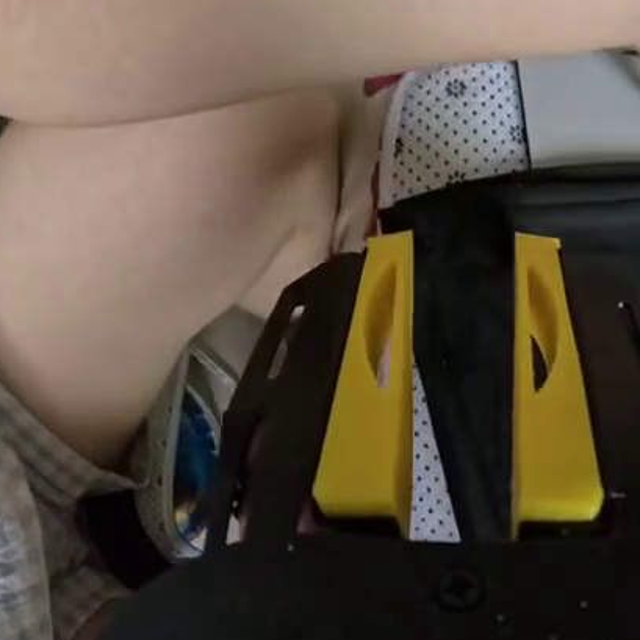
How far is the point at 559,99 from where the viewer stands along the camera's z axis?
179 millimetres

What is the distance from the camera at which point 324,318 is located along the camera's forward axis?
9.4cm

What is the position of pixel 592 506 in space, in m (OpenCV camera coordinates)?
(0.038, 0.029, 0.054)

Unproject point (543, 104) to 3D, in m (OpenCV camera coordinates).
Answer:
(0.107, -0.107, 0.181)

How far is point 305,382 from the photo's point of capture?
0.276 ft

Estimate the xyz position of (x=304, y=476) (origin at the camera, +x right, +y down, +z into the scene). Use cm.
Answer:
(-0.3, 2.5, 7.1)

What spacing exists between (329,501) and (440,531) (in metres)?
0.153

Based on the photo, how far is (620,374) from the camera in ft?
0.220

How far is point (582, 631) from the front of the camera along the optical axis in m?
0.039

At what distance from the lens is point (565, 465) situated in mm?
60

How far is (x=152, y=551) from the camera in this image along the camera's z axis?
41.9 centimetres

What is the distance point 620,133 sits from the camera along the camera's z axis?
0.551 ft

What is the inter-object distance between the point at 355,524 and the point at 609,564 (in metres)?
0.037

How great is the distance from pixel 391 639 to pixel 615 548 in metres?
0.030

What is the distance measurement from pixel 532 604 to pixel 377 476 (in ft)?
0.098

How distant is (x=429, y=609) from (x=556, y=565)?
0.016 metres

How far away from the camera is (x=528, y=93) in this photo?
0.185m
